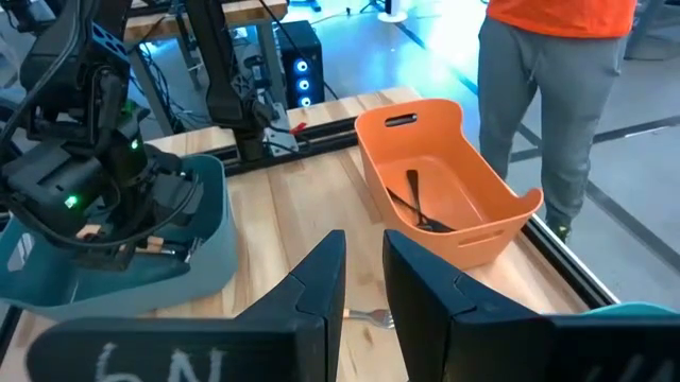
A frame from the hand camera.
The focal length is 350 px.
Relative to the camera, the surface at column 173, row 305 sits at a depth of 0.46 m.
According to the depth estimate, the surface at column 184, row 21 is 1.35 m from the camera.
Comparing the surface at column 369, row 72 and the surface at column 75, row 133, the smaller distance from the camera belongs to the surface at column 75, row 133.
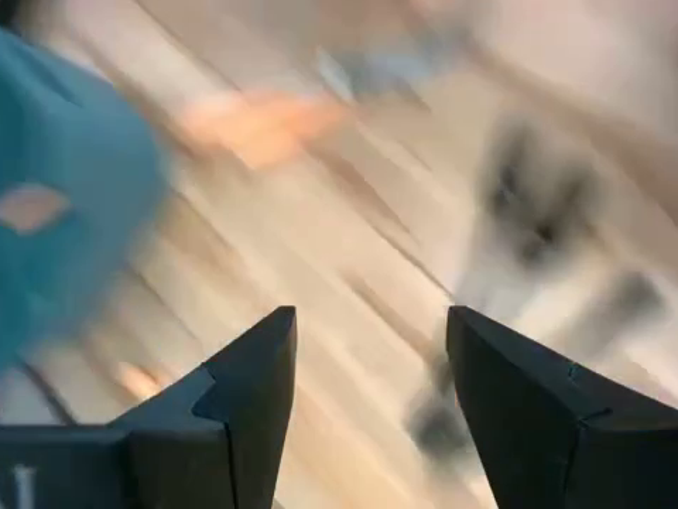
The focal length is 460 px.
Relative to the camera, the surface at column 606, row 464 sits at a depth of 0.06 m.
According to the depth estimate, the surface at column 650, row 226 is 0.25 m from the camera.
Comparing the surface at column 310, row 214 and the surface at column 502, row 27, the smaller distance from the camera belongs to the surface at column 502, row 27.
